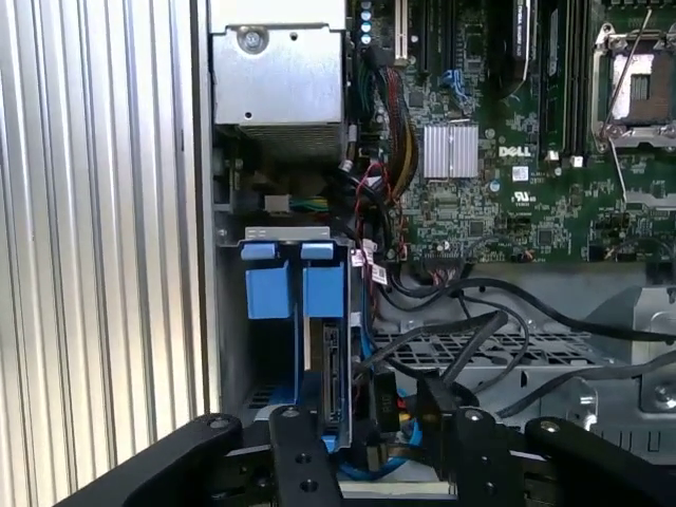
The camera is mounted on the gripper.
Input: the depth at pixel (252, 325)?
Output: It's 304 millimeters away.
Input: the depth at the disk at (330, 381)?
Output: It's 227 millimeters away.
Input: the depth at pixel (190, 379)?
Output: It's 383 millimeters away.
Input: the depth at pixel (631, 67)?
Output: It's 333 millimeters away.
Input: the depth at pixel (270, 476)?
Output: It's 99 millimeters away.
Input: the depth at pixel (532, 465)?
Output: It's 101 millimeters away.
